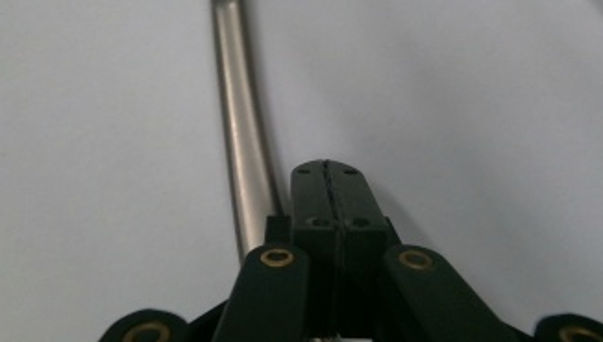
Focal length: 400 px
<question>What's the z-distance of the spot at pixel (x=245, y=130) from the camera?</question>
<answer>Approx. 11 cm</answer>
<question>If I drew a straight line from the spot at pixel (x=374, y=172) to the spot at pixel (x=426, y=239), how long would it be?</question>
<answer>Approx. 2 cm</answer>
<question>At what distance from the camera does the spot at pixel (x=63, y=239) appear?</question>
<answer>Approx. 11 cm</answer>
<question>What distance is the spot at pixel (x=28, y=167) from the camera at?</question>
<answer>Approx. 11 cm</answer>
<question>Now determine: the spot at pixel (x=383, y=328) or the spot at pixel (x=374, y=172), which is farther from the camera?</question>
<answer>The spot at pixel (x=374, y=172)</answer>
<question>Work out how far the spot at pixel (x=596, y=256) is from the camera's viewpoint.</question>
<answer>Approx. 11 cm</answer>
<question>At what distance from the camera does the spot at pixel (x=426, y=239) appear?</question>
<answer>Approx. 11 cm</answer>
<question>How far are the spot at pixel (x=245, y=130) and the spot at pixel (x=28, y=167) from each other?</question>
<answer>Approx. 7 cm</answer>
